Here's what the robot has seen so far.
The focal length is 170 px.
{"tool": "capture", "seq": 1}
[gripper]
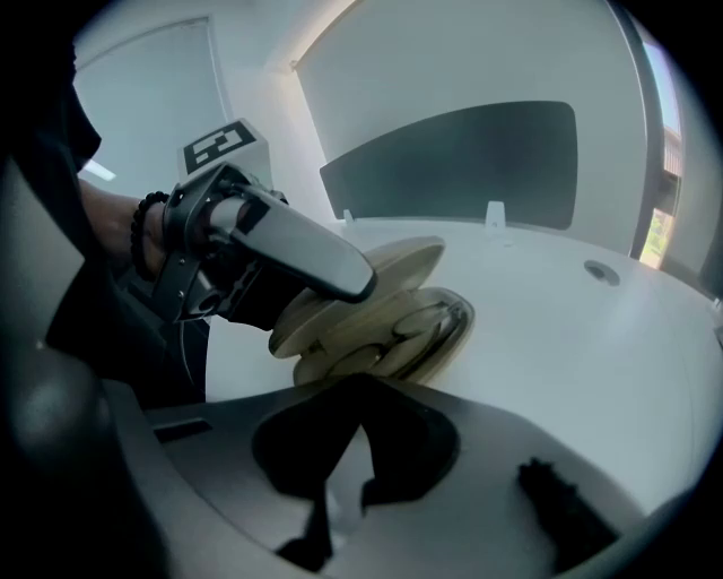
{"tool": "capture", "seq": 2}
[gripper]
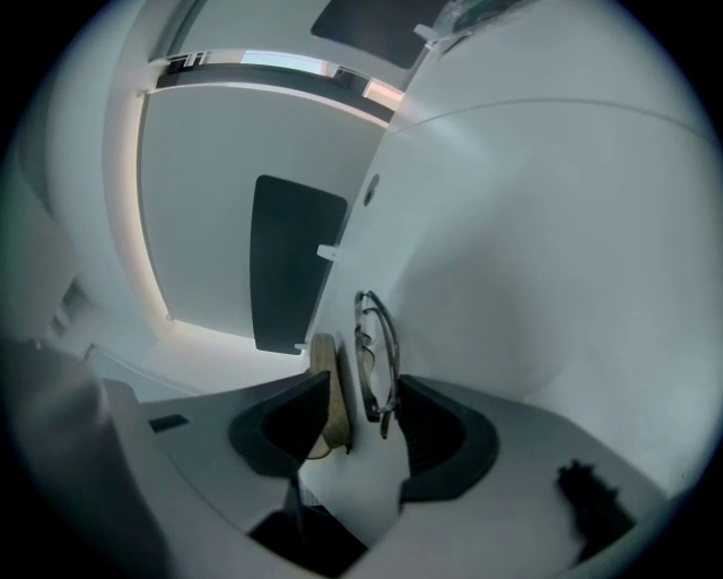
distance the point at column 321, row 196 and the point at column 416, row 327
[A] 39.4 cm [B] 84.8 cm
A
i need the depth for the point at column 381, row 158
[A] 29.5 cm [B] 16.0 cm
A
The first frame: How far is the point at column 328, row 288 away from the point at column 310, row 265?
1.4 cm
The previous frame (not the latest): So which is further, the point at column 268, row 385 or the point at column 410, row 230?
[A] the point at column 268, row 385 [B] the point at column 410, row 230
B
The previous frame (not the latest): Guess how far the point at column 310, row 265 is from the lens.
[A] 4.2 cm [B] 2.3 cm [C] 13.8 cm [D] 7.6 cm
D
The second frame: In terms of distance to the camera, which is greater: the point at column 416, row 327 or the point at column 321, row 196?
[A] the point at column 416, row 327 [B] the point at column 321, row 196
B
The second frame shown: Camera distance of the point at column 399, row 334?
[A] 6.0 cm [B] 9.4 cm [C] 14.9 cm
C
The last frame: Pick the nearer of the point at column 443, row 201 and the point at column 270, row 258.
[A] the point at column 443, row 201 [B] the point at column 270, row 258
A
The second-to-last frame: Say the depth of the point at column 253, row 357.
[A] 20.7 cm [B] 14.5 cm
A
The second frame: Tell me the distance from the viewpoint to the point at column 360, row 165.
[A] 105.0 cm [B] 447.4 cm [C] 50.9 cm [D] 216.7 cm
C
